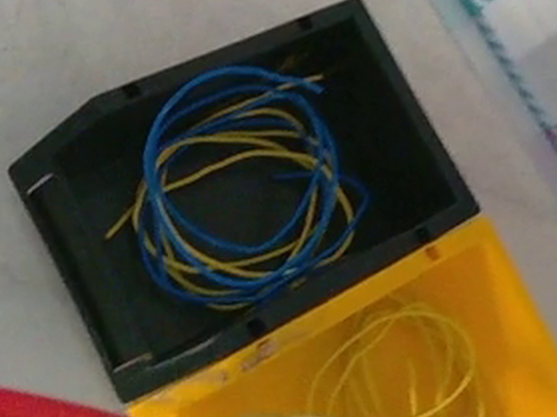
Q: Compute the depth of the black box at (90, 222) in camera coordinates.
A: It's about 38.4 centimetres away.
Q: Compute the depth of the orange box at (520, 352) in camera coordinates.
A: It's about 37.5 centimetres away.
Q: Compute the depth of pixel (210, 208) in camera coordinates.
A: It's about 40.5 centimetres away.
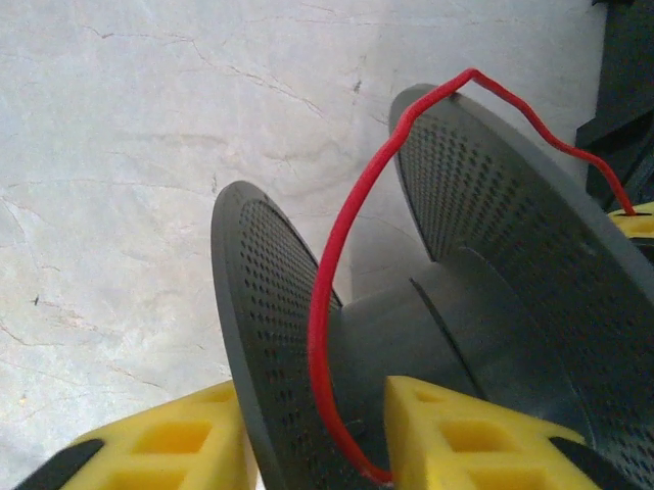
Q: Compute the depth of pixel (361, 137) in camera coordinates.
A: It's about 25.9 centimetres away.
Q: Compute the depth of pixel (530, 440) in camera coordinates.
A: It's about 6.4 centimetres away.
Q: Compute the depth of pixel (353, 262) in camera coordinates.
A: It's about 25.7 centimetres away.
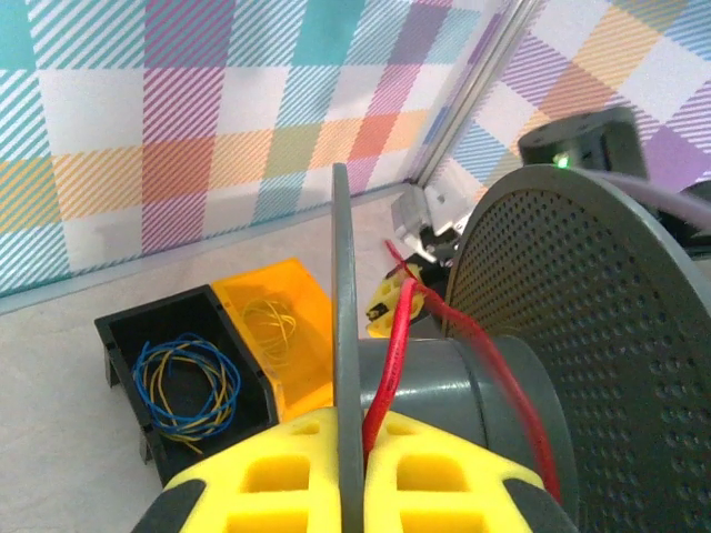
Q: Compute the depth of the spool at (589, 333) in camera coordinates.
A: It's about 11.2 centimetres away.
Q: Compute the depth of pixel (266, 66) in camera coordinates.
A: It's about 50.1 centimetres away.
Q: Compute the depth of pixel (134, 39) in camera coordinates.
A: It's about 38.8 centimetres away.
